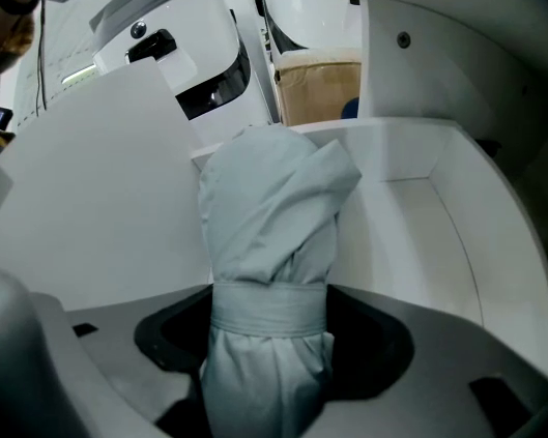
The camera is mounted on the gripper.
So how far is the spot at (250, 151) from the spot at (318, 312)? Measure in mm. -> 109
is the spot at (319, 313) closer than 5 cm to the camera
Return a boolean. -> False
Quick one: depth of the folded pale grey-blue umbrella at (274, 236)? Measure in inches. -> 3.4
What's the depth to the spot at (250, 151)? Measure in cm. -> 9.5
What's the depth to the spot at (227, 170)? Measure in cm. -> 9.7
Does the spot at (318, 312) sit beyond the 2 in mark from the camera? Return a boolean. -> True
